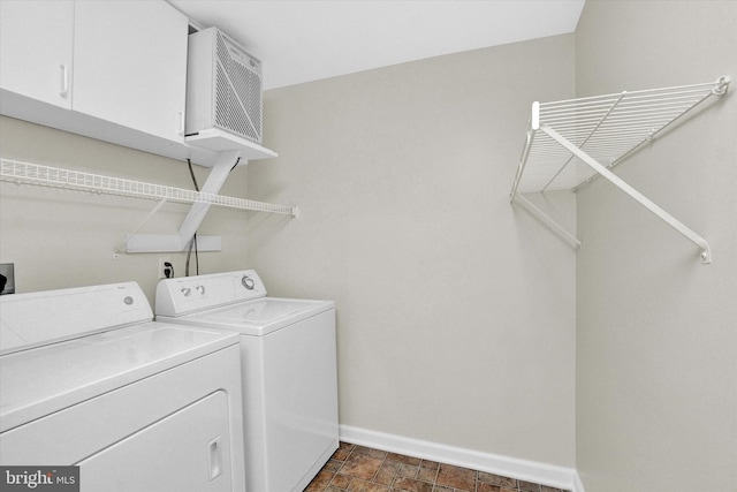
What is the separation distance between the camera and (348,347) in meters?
2.25

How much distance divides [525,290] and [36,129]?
2.46m

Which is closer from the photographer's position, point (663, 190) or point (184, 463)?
point (663, 190)

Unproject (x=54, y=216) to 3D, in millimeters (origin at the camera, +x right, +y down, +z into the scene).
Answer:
(-1380, -132, 1429)

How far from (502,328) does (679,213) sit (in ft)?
4.00

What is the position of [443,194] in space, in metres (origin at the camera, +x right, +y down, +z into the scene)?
(0.47, -0.32, 2.02)

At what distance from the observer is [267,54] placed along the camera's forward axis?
201 centimetres

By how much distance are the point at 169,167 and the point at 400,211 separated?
4.71ft

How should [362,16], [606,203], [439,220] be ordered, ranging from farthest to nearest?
1. [439,220]
2. [362,16]
3. [606,203]

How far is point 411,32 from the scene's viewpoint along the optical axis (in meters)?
1.81

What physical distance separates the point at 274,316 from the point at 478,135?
156 cm

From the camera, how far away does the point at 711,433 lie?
714mm

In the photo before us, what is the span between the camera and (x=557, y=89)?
1.80 m

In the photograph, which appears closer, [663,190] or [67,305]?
[663,190]

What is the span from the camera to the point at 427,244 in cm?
205

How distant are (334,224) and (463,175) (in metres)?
0.91

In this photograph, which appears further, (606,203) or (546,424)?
(546,424)

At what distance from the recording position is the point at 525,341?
1.86m

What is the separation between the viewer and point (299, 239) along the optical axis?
2387 millimetres

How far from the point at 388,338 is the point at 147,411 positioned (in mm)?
1402

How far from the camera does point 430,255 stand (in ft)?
6.73

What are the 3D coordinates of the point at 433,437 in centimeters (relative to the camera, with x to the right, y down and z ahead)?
(41, 120, 204)

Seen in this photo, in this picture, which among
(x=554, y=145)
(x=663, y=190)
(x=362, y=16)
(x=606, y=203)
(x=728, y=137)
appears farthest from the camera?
(x=362, y=16)
